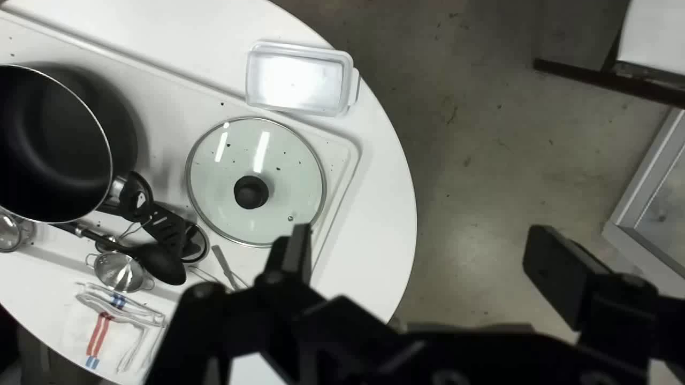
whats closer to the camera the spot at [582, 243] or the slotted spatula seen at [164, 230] slotted spatula seen at [164, 230]
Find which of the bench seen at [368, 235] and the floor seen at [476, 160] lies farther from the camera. floor
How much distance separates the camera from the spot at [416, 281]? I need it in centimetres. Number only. 163.0
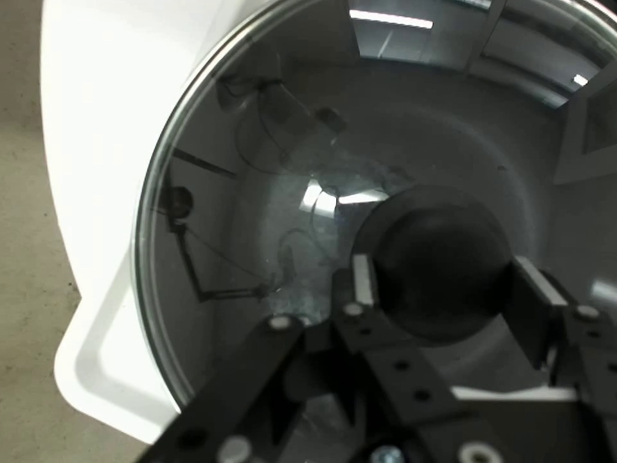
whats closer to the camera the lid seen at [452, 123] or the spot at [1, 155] lid seen at [452, 123]
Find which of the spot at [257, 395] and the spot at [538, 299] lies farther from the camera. spot at [538, 299]
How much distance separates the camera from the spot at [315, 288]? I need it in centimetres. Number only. 20.7
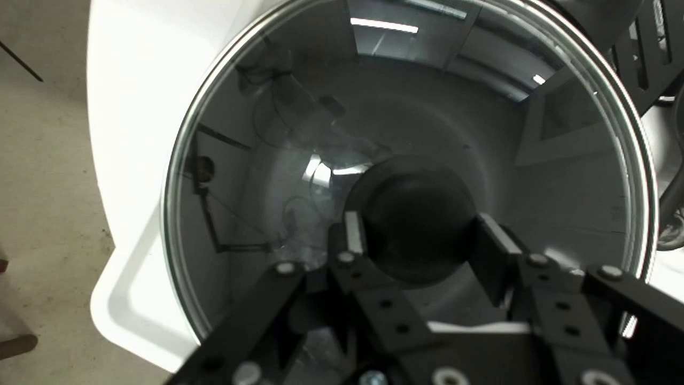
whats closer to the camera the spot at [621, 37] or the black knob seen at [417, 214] black knob seen at [417, 214]
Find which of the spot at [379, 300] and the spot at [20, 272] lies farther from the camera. spot at [20, 272]
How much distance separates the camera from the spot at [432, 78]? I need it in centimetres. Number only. 20.5
